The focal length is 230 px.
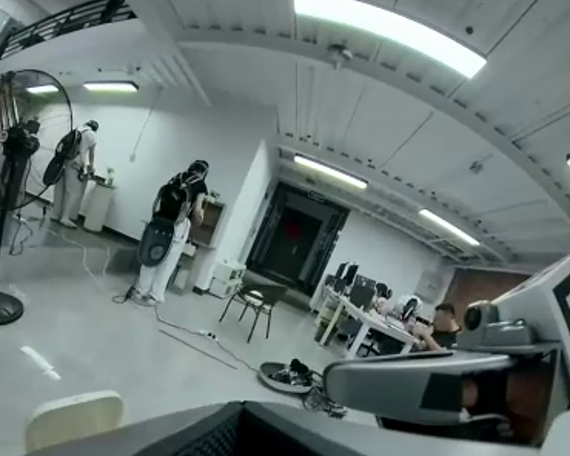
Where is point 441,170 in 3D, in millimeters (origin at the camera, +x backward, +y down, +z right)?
(-3114, -884, 2167)

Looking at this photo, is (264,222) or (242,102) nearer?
(242,102)

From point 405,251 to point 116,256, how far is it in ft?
17.55

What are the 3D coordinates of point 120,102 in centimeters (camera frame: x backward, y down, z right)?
(-339.0, -236.8, -267.7)

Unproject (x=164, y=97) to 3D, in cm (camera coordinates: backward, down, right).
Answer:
(-340.2, -221.8, -183.2)

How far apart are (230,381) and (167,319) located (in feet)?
2.99

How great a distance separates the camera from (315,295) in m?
4.83

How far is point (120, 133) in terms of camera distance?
10.853 feet

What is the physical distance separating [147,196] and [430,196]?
462.2cm

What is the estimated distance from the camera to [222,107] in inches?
132.70

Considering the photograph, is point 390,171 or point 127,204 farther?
point 390,171

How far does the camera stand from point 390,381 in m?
0.10

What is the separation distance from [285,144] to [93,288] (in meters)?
3.54

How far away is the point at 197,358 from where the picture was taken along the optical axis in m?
1.43

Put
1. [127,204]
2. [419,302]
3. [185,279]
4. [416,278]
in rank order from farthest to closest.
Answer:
[416,278] → [419,302] → [127,204] → [185,279]

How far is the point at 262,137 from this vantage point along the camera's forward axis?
3317 millimetres

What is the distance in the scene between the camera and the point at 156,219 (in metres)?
1.97

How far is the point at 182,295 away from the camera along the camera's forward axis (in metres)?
2.64

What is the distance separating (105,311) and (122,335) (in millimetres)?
354

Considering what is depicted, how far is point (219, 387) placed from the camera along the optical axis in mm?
1204

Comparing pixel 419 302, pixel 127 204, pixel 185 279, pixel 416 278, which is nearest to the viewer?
pixel 185 279

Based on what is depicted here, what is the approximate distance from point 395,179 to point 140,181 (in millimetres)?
4093

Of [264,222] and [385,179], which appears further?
[264,222]
